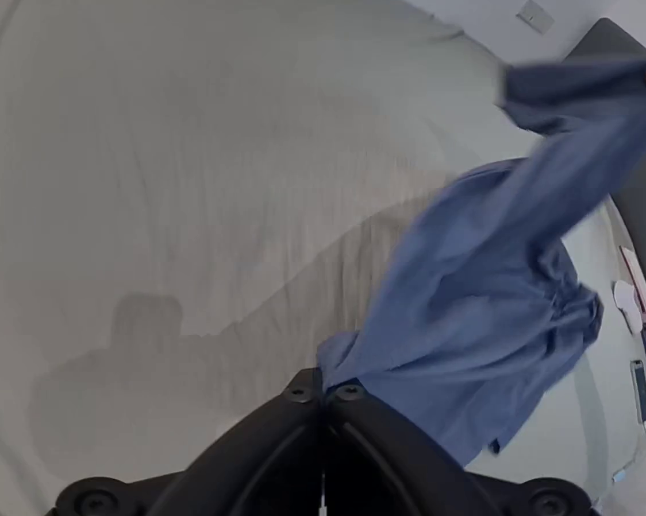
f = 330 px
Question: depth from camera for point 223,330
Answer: Around 27.6 cm.

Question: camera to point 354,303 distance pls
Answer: Approximately 33.6 cm.

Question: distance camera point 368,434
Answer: The camera is 7.5 cm from point 368,434.

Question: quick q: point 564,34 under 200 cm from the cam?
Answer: yes

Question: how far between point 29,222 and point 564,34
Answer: About 177.8 cm, straight-line.

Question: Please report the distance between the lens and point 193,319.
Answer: Roughly 27.0 cm from the viewpoint.

